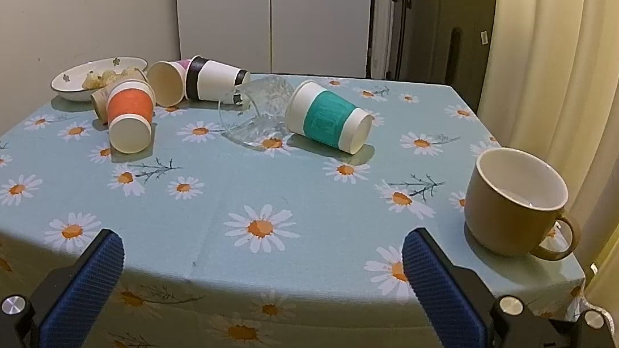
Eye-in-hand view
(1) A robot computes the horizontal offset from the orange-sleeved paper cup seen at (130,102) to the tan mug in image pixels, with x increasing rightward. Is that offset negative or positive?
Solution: Positive
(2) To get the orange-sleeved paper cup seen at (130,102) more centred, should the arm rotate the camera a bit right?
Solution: No
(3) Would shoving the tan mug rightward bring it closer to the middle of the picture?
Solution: No
